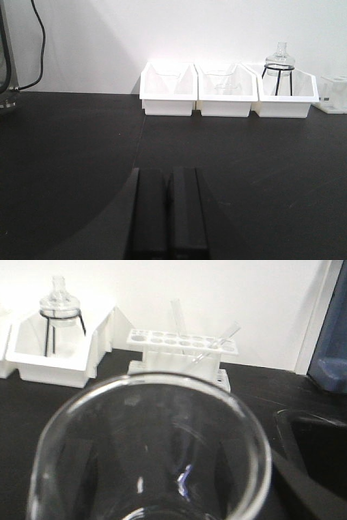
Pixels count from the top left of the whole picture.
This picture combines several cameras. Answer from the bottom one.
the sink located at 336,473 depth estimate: 28 inches.
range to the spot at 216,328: 32 inches.
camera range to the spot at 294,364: 33 inches.
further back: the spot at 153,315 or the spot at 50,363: The spot at 153,315.
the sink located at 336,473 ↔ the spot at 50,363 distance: 24 inches.
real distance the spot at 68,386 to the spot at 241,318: 16 inches.
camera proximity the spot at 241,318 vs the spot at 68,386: The spot at 68,386.
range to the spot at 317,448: 27 inches.
